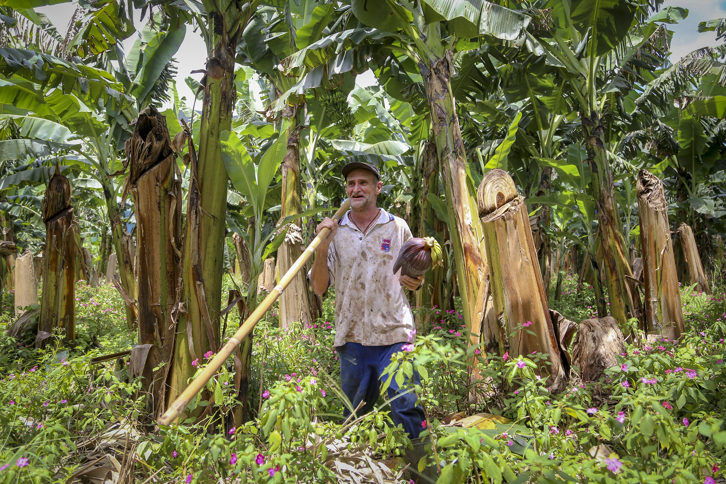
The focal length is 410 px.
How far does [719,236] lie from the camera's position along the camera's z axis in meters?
12.7

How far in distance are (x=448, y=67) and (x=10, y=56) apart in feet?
14.5

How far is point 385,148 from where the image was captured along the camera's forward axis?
7031 mm

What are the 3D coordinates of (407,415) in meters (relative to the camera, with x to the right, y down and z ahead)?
(0.26, 0.99, 2.38)

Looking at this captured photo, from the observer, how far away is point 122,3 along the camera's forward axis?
3928mm

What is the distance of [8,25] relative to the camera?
4.92 metres

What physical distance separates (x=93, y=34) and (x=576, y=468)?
18.2ft

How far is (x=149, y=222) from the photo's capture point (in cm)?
270

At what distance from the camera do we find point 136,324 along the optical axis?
5875 mm

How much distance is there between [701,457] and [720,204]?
499 inches

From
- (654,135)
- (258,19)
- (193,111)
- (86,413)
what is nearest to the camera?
(86,413)

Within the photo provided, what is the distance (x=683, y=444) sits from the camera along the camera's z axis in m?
1.41

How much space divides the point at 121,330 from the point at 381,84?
4939 millimetres

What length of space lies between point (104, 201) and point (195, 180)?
12561 mm

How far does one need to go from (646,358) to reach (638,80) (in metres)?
6.11

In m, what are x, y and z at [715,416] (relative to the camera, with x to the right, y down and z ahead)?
(1.75, 0.87, 2.06)

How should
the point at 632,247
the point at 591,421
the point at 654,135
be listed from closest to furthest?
the point at 591,421
the point at 654,135
the point at 632,247

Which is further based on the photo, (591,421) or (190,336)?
(190,336)

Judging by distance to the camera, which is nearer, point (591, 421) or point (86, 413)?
point (591, 421)

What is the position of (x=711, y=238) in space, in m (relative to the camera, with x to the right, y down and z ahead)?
(8.13, -0.09, 9.68)

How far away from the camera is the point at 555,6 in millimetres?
4789

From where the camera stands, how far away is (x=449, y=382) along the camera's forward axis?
2871 millimetres
